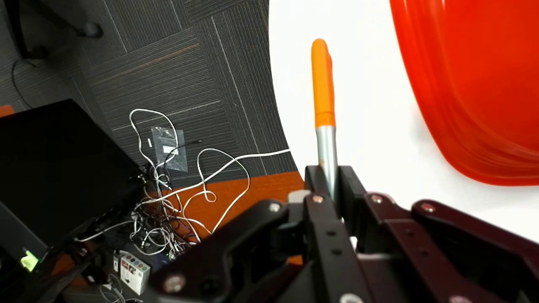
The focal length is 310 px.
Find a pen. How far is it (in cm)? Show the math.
Pixel: (321, 59)
Opposite edges: (315, 121), (335, 120)
Apparent size = √((335 − 315)² + (121 − 120)²) = 20 px
Actual size ≈ 1.1 cm
Depth = focal length × actual size / apparent size = 310 × 1.1 / 20 = 17.1 cm
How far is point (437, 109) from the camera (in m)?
0.241
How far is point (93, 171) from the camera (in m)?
1.298
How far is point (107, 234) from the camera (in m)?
1.799
